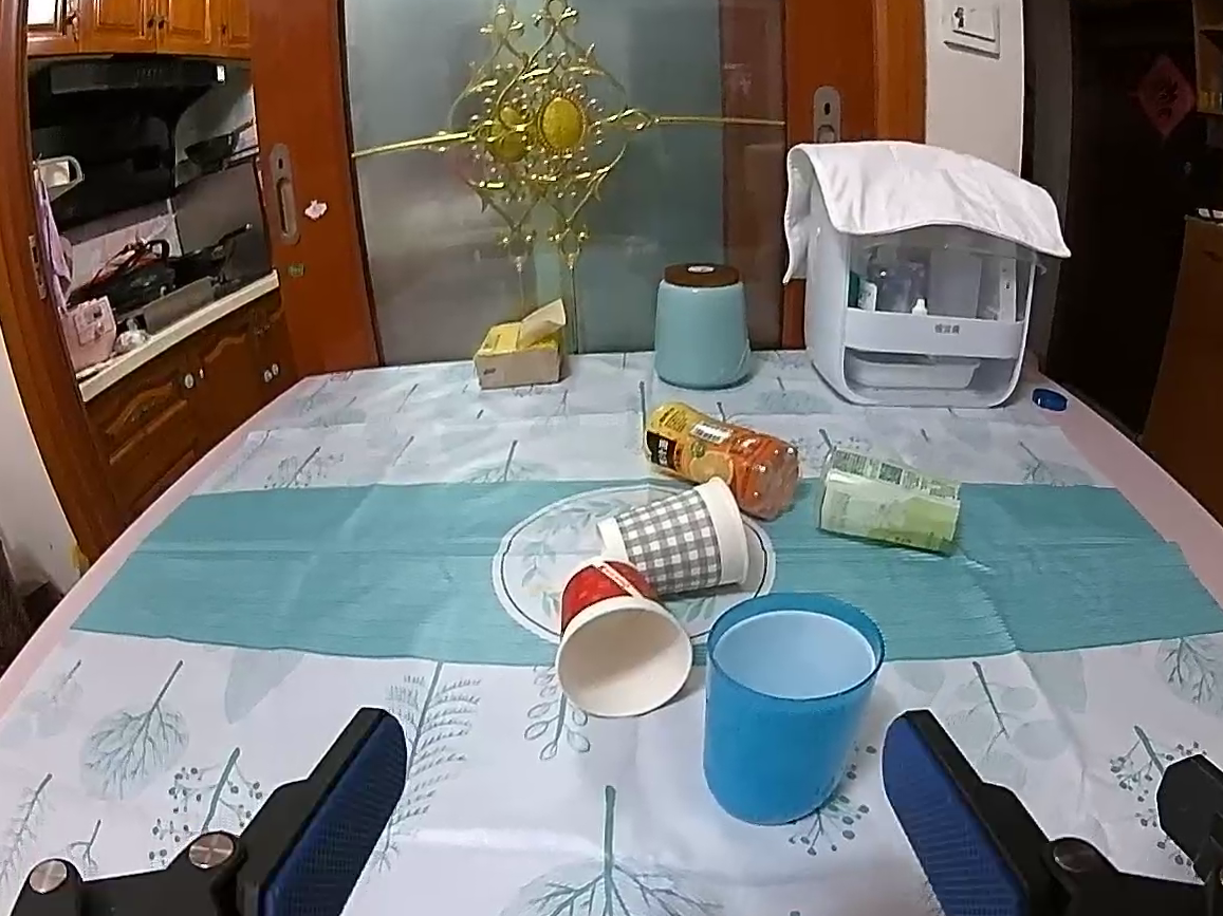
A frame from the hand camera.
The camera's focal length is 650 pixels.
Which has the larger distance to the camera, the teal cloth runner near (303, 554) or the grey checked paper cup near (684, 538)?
the teal cloth runner
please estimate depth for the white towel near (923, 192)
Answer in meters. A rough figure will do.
~0.55 m
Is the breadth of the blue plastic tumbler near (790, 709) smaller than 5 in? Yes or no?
yes
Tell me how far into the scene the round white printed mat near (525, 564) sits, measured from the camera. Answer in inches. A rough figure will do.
~19 in
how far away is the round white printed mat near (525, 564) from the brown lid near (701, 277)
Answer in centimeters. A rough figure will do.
~42 cm
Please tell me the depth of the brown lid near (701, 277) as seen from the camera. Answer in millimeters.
~704 mm
